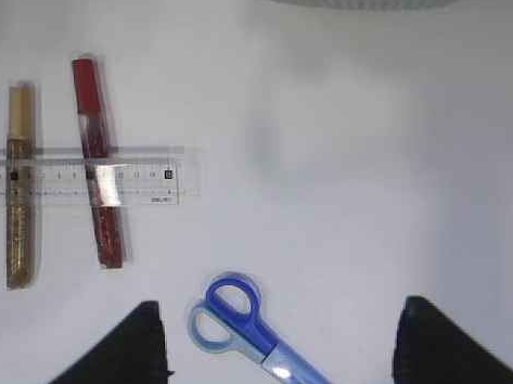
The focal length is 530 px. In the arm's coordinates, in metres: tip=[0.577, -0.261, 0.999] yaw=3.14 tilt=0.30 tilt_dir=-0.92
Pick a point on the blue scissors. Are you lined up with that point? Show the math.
Blue scissors: pixel (252, 336)
Where the gripper would land: (333, 181)
Gap right in the picture: about -0.049 m
Gap up in the picture: about -0.097 m
Picture right, in the arm's axes = (cos(yaw), sin(yaw)) = (cos(3.14), sin(3.14)) = (-1.000, 0.002)
Picture up, in the arm's axes = (-sin(yaw), cos(yaw)) = (-0.002, -1.000)
Move = gap right * picture right + gap up * picture up = -0.049 * (-1.000, 0.002) + (-0.097) * (-0.002, -1.000) = (0.049, 0.097) m
Target = tip + move = (0.577, -0.261) + (0.049, 0.097) = (0.626, -0.164) m
Length of the move = sqrt(0.049^2 + 0.097^2) = 0.109 m
Lined up (within 0.02 m)? 0.109 >= 0.02, so no
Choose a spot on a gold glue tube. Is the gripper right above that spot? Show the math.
Gold glue tube: pixel (21, 135)
Where the gripper would land: (333, 181)
Gap right in the picture: about -0.197 m
Gap up in the picture: about 0.027 m
Picture right, in the arm's axes = (cos(yaw), sin(yaw)) = (cos(3.14), sin(3.14)) = (-1.000, 0.002)
Picture up, in the arm's axes = (-sin(yaw), cos(yaw)) = (-0.002, -1.000)
Move = gap right * picture right + gap up * picture up = -0.197 * (-1.000, 0.002) + 0.027 * (-0.002, -1.000) = (0.197, -0.027) m
Target = tip + move = (0.577, -0.261) + (0.197, -0.027) = (0.774, -0.288) m
Length of the move = sqrt(0.197^2 + (-0.027)^2) = 0.199 m
Lined up (within 0.02 m)? 0.199 >= 0.02, so no
